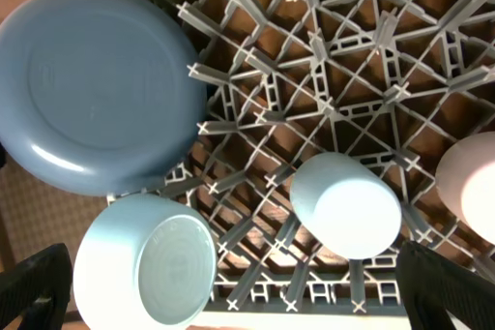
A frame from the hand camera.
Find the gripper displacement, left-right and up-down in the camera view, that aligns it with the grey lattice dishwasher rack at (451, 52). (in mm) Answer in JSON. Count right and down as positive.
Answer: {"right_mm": 190, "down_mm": -38}
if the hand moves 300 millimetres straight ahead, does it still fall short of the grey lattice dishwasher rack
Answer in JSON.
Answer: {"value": false}
